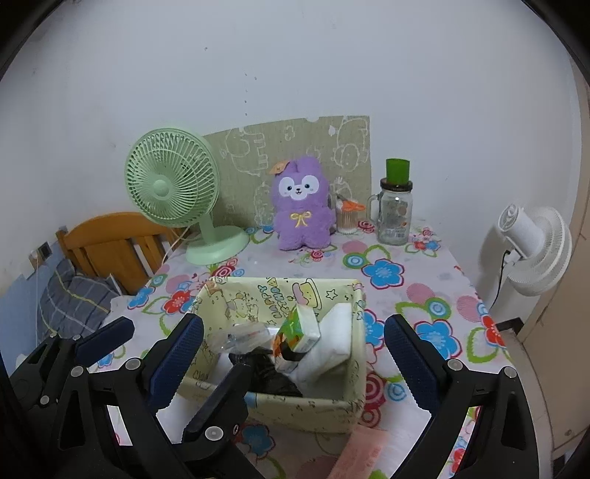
Looking through the camera, pixel (271,72) is about 42.0 cm away.
From where the picture was taken, pixel (165,378) is about 6.6 cm away.
How much farther pixel (175,216) is than pixel (121,326) from the camera: 28.9 cm.
From the viewpoint of this photo, pixel (211,340) is 26.7 cm away.
